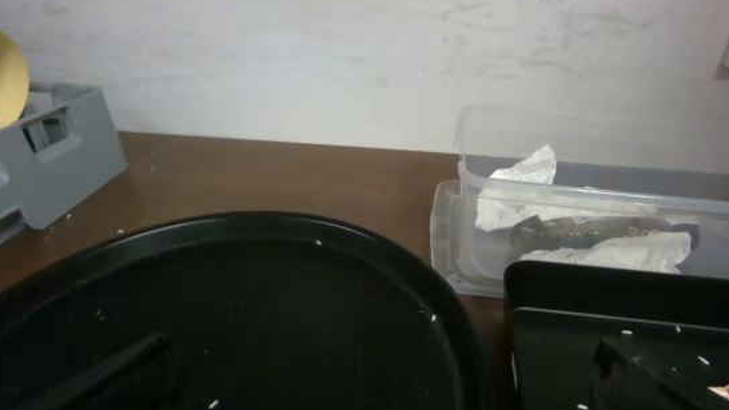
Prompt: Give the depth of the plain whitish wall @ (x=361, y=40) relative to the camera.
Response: The plain whitish wall @ (x=361, y=40) lies at roughly 0.561 m from the camera.

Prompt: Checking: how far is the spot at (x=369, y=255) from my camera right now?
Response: The depth of the spot at (x=369, y=255) is 0.396 m.

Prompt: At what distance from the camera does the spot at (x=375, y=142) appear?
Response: The range from the camera to the spot at (x=375, y=142) is 0.630 m.

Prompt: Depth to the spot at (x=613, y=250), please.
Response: The distance from the camera to the spot at (x=613, y=250) is 0.368 m.

